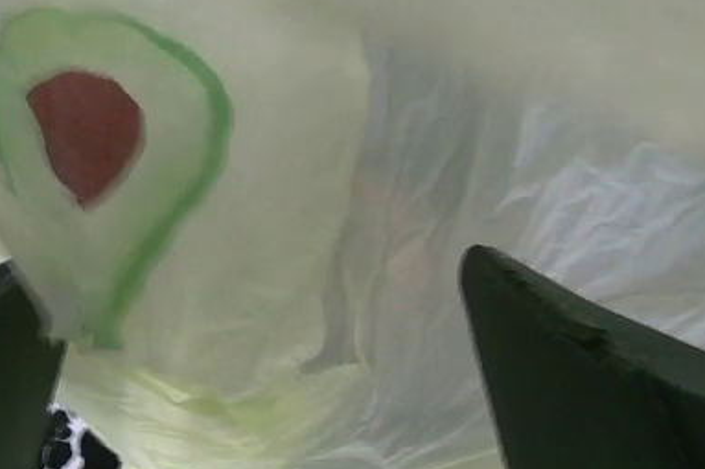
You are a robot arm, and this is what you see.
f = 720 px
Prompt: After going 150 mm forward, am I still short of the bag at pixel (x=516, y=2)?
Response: no

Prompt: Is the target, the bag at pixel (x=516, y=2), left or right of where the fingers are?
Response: Hmm, right.

